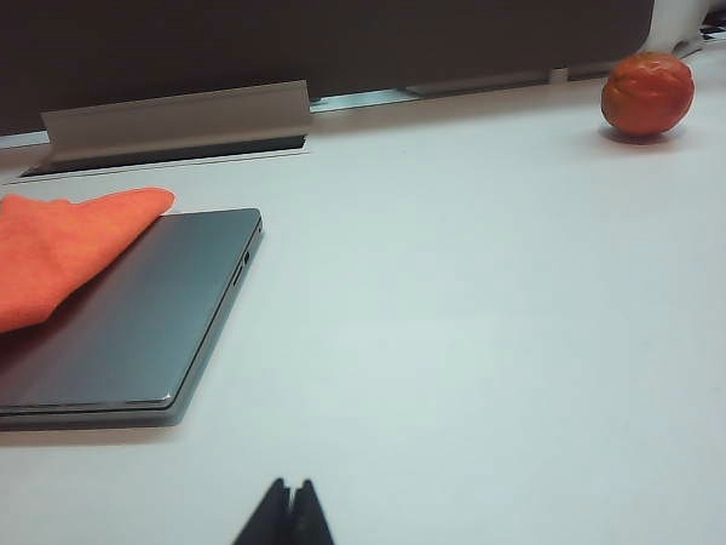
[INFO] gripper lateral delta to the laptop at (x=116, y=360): 0.132 m to the left
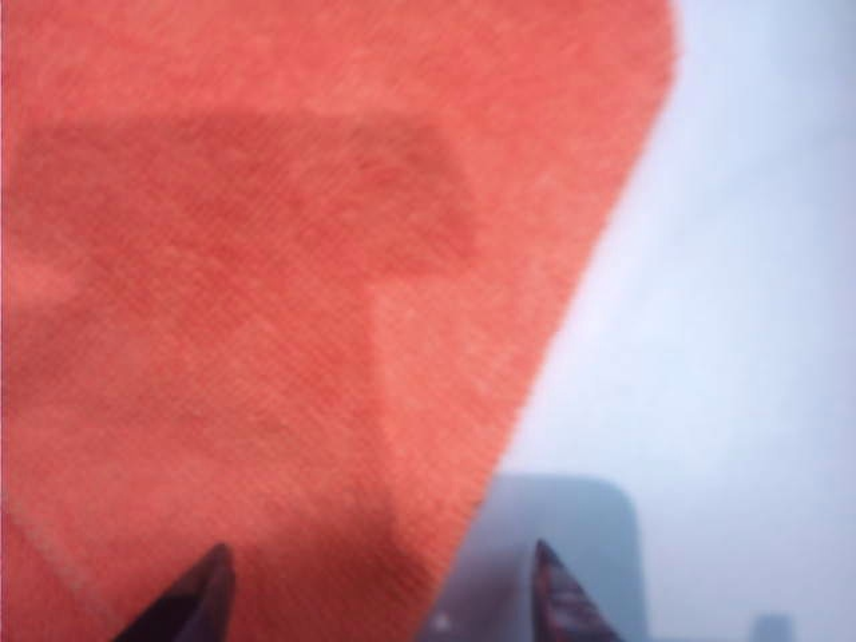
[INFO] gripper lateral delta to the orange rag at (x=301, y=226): 0.015 m to the left
